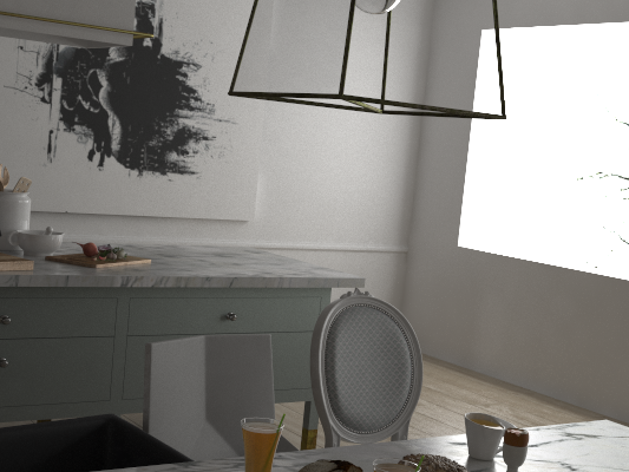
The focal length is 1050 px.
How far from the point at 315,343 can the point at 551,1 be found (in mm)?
3563

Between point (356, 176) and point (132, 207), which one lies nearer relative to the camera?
point (132, 207)

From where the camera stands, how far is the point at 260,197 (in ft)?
19.4

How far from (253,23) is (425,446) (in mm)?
1054

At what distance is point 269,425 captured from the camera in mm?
1714

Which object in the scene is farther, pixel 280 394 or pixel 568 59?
pixel 568 59

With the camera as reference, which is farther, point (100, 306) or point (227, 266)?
point (227, 266)

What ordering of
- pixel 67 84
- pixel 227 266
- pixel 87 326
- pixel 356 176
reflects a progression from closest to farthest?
1. pixel 87 326
2. pixel 227 266
3. pixel 67 84
4. pixel 356 176

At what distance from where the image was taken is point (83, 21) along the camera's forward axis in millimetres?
3583

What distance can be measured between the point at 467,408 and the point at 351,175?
176cm

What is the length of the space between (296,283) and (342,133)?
8.34ft

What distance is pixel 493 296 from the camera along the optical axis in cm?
592

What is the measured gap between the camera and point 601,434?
249 centimetres

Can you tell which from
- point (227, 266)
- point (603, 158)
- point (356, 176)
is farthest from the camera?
point (356, 176)

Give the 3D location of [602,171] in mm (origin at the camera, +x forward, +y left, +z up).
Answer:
(5826, -1597, 356)

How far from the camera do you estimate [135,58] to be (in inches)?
211

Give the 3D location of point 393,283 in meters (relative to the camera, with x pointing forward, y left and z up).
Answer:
(6.53, -0.49, -0.30)

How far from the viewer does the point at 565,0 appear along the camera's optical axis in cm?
555

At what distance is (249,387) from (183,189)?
3220mm

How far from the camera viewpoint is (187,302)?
3630 millimetres

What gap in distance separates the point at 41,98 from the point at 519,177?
2.87 metres

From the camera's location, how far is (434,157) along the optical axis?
6379 millimetres

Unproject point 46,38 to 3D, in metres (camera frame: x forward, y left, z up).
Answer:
(3.91, 1.00, 0.74)
